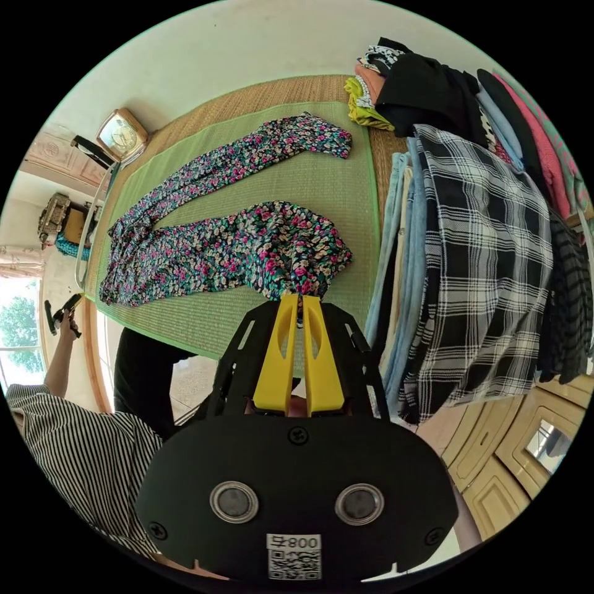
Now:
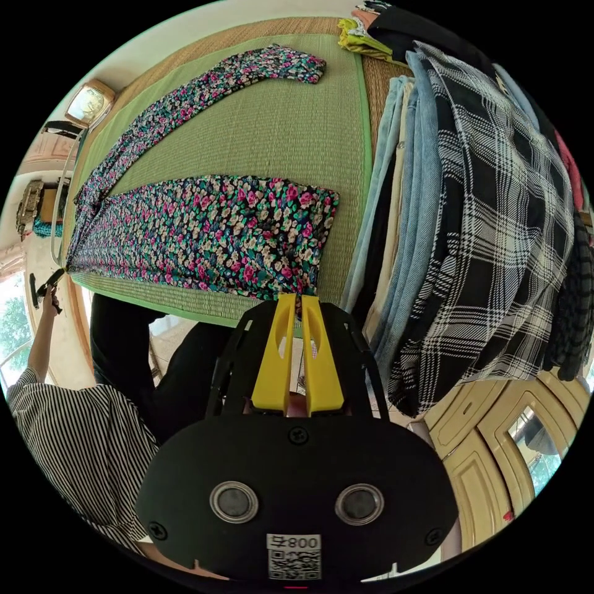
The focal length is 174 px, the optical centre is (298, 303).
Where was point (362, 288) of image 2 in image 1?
[376, 340]
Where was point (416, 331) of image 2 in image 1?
[413, 367]
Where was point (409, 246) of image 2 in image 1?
[406, 311]
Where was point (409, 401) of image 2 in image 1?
[413, 415]
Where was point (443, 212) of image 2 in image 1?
[426, 290]
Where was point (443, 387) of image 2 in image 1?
[437, 404]
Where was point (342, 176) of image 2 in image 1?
[358, 254]
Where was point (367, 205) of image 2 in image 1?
[377, 276]
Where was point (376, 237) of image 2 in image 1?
[384, 302]
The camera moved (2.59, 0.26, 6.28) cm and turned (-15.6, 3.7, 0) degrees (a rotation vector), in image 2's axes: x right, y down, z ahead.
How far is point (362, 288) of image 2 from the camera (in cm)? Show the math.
In image 1: (376, 340)
Lens distortion: small
With the camera's turn undone = (376, 340) rotated by (15.6, -3.7, 0) degrees = (361, 292)
Shift in y = 292 - 288 = 4 px, too small to triangulate
Depth by eye ≈ 16.8 cm
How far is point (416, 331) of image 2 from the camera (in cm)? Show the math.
In image 1: (413, 367)
Lens distortion: too large to triangulate
Depth by eye ≈ 9.4 cm
